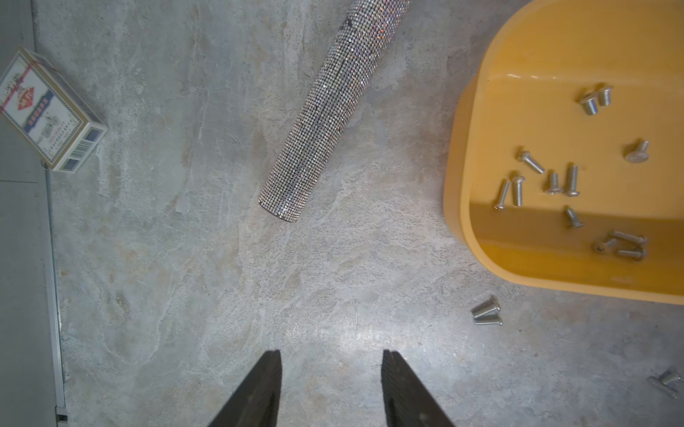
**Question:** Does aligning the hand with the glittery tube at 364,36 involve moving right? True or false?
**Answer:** True

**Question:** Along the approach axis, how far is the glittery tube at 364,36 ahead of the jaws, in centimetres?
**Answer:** 14.4 cm ahead.

